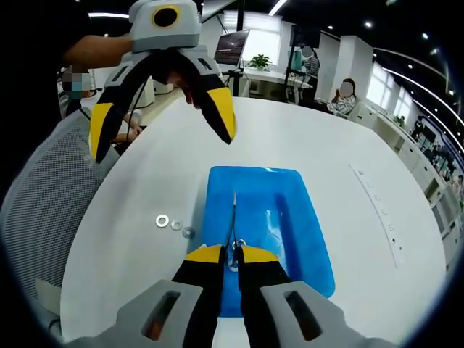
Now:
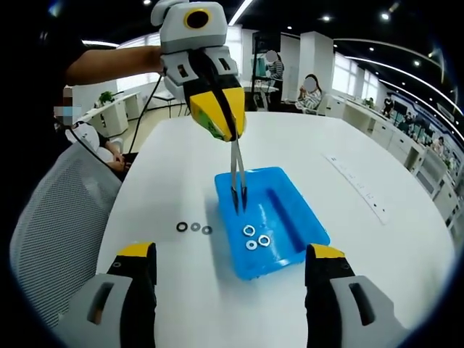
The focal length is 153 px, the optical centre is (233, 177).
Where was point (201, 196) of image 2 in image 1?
[196, 189]
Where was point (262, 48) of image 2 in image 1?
[301, 41]
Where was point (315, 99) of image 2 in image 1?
[348, 105]
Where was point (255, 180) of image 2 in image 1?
[263, 182]
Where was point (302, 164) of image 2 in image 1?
[326, 172]
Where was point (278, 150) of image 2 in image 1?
[301, 149]
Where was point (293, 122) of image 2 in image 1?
[324, 124]
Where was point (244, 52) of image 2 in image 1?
[282, 43]
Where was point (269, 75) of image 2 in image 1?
[304, 70]
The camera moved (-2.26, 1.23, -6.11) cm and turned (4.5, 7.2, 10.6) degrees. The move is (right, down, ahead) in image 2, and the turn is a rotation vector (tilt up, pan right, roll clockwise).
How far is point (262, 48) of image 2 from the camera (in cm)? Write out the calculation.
Match in image 1: (301, 41)
Lens distortion: too large to triangulate
Depth ≈ 132.1 cm
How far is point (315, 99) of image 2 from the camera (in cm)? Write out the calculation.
Match in image 1: (348, 105)
Lens distortion: too large to triangulate
Depth ≈ 167.9 cm
